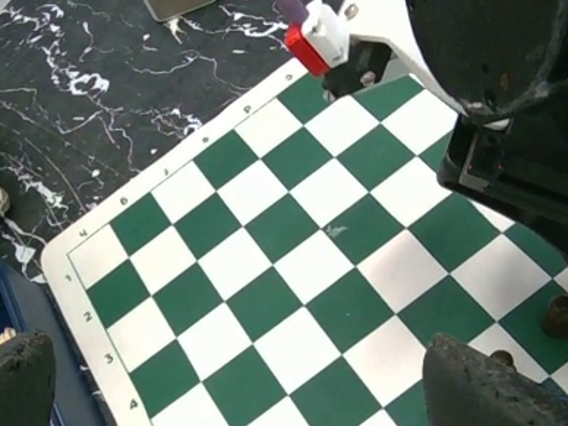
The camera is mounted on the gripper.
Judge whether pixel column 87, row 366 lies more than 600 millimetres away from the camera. No
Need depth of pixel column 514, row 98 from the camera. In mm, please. 132 millimetres
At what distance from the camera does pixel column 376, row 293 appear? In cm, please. 35.7 centimetres
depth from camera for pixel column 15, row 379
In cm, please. 11.7 centimetres
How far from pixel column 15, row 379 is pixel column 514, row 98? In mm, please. 113 millimetres
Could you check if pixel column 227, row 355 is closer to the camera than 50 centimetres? Yes
